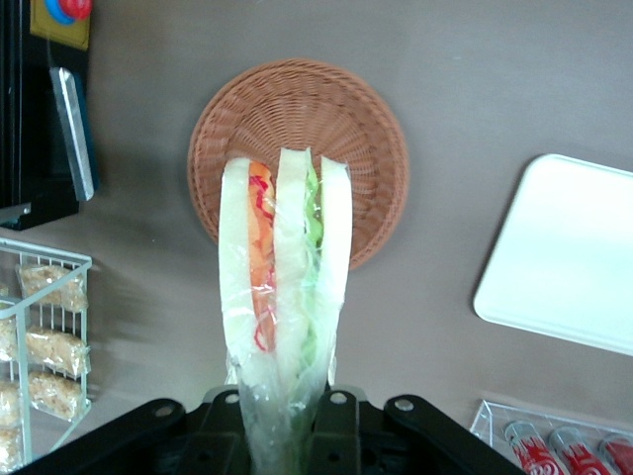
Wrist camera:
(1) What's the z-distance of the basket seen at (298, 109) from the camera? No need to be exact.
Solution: Maybe 52 centimeters.
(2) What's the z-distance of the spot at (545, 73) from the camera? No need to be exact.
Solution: Maybe 50 centimeters.
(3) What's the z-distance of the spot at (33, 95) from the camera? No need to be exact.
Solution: Maybe 42 centimeters.
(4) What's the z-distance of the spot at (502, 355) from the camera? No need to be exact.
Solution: Maybe 64 centimeters.
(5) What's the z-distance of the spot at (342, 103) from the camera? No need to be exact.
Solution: Maybe 51 centimeters.
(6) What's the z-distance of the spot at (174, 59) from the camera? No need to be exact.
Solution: Maybe 52 centimeters.
